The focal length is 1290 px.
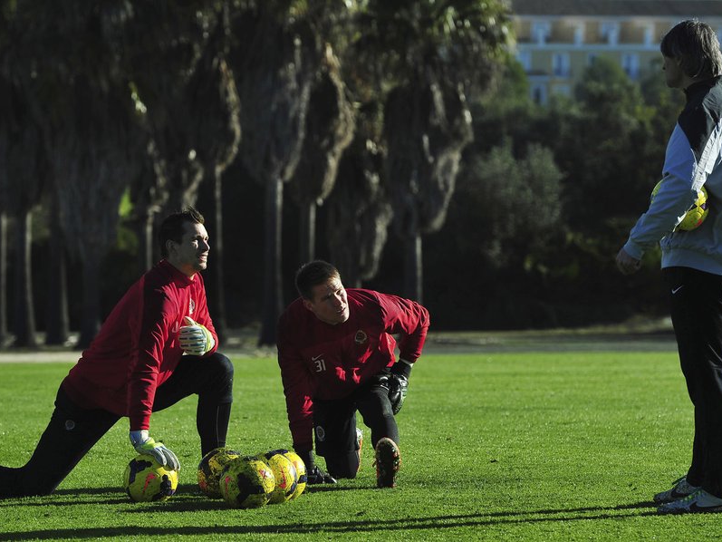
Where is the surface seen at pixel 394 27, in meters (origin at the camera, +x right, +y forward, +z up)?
(0.83, 32.13, 6.04)

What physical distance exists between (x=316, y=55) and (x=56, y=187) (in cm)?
706

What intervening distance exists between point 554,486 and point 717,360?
1400 mm

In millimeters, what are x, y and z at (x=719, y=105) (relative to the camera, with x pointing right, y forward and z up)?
(1758, 6388, 811)

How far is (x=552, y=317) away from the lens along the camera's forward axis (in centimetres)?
4326

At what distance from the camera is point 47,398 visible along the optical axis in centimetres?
1457

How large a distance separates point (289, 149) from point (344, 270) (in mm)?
6332

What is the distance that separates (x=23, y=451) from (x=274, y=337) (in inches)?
832

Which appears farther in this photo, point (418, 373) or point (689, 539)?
point (418, 373)

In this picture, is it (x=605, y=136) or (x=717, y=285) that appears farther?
(x=605, y=136)

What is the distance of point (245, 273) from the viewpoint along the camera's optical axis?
48459 millimetres

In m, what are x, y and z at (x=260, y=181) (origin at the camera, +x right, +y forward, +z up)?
(-2.45, 31.44, 2.18)

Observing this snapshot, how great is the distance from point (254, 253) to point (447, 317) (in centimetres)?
819

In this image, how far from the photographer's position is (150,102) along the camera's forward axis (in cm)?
3006

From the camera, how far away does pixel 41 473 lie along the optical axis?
23.5 ft

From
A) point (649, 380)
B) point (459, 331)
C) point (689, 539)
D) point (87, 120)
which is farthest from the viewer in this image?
point (459, 331)

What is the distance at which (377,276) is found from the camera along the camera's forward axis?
47.3m

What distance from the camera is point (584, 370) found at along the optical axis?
19.6m

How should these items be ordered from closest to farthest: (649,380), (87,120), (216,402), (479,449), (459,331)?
(216,402), (479,449), (649,380), (87,120), (459,331)

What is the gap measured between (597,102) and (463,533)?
56353 mm

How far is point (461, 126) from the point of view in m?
34.2

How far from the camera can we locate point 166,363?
7175 millimetres

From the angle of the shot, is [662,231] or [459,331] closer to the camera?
[662,231]
